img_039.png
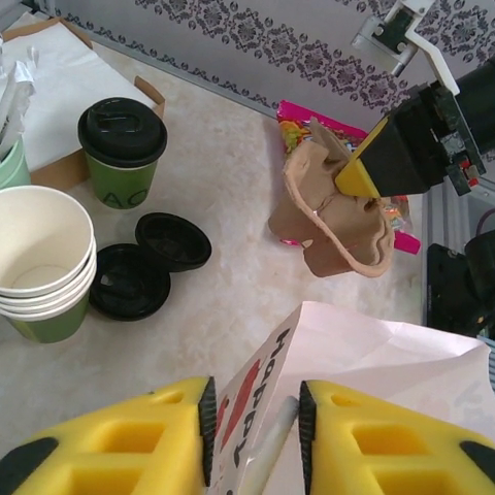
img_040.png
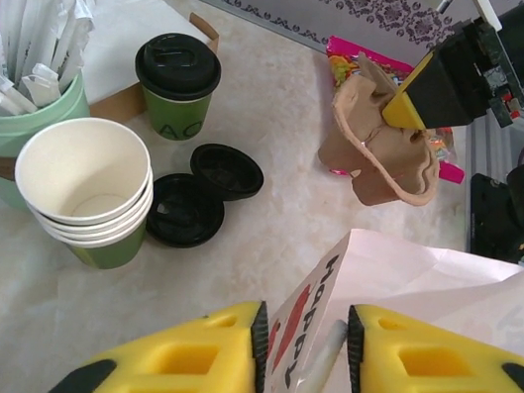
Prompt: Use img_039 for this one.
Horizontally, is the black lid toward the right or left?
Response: left

